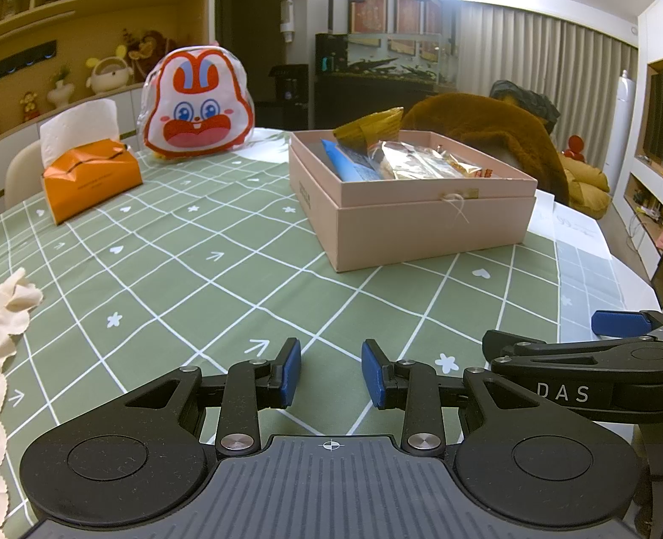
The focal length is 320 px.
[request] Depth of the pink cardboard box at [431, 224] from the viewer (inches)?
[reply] 9.1 inches
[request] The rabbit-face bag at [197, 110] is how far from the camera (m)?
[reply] 0.463 meters
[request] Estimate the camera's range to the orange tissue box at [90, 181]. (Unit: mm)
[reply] 334 millimeters
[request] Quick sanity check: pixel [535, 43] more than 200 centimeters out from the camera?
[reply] yep
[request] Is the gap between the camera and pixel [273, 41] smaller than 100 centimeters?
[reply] nope
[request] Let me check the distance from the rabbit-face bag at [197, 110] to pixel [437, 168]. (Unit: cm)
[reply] 42.6 centimeters
